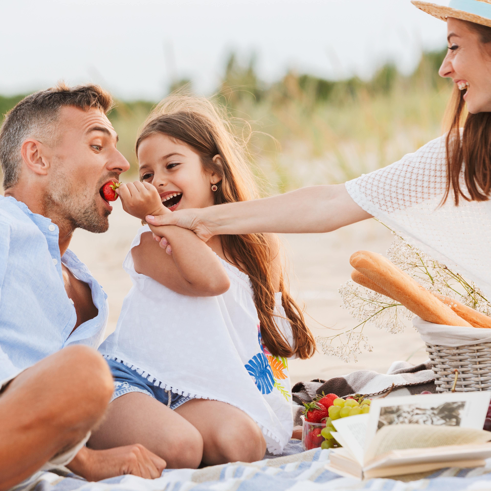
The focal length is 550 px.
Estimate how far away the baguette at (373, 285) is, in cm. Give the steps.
Endpoints: (351, 272), (392, 298)
Actual size: about 25.1 cm
Size in pixels = sqrt((392 - 351)^2 + (298 - 272)^2) = 49 px
Distance = focal length * actual size / size in pixels = 550 * 25.1 / 49 = 281.7 cm
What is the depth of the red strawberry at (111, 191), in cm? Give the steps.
Endpoints: (111, 180), (111, 201)
Actual size: about 11.2 cm
Size in pixels = 201 - 180 = 21 px
Distance = focal length * actual size / size in pixels = 550 * 11.2 / 21 = 293.3 cm
